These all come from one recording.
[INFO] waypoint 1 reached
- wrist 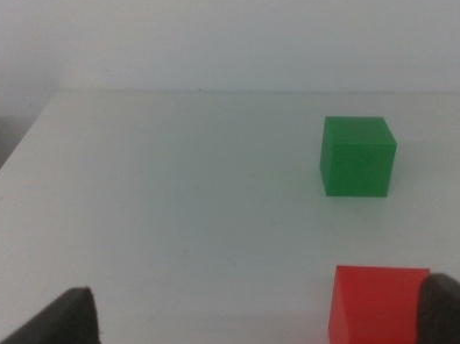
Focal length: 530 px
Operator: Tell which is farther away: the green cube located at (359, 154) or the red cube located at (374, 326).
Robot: The green cube
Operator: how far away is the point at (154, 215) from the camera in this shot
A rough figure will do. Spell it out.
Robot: Forty-three centimetres
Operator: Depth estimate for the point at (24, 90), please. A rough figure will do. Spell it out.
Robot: Sixty-five centimetres
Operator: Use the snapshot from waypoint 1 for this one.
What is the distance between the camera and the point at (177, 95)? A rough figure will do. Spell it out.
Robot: Sixty-four centimetres
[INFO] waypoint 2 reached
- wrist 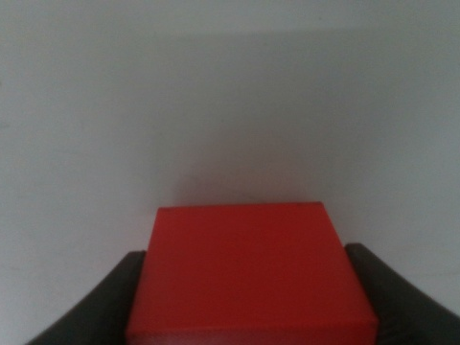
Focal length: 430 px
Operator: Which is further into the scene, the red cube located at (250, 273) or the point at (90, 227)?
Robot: The point at (90, 227)
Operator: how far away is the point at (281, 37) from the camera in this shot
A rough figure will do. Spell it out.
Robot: Thirteen centimetres
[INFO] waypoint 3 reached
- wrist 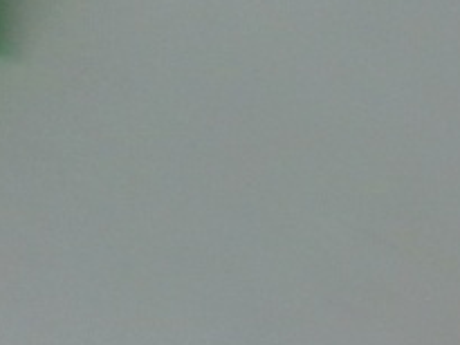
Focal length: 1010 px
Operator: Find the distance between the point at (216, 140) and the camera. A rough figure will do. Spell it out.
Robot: Twenty-five centimetres
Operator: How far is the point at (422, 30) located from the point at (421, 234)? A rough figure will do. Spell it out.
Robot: Five centimetres
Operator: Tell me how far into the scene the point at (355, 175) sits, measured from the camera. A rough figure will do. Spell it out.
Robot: Twenty-five centimetres
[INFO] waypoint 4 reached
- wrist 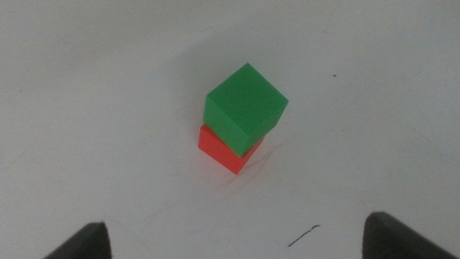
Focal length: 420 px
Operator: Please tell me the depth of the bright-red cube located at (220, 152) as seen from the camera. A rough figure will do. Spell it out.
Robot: Forty-one centimetres
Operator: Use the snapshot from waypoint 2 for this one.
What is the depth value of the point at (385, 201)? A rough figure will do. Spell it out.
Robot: Fourteen centimetres
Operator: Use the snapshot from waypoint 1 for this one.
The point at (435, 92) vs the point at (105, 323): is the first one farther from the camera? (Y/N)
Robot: Y
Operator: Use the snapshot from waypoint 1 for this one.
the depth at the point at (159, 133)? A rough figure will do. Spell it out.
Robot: Fifty-six centimetres
